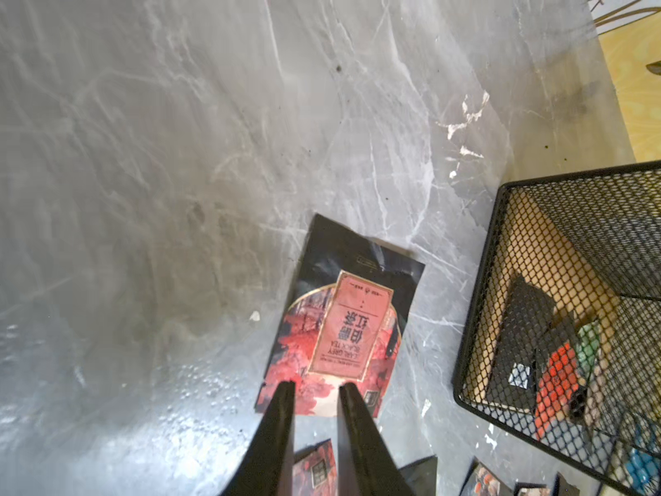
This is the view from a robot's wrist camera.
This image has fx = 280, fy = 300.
Q1. side-to-side offset of the red tea bag at (348, 327) from fingertips
(in cm)
A1. Right by 1.9 centimetres.

Q2. How far is the red tea bag at (348, 327) in front of your fingers, counting only the gripper's forward direction (cm)?
A2. 4.9 centimetres.

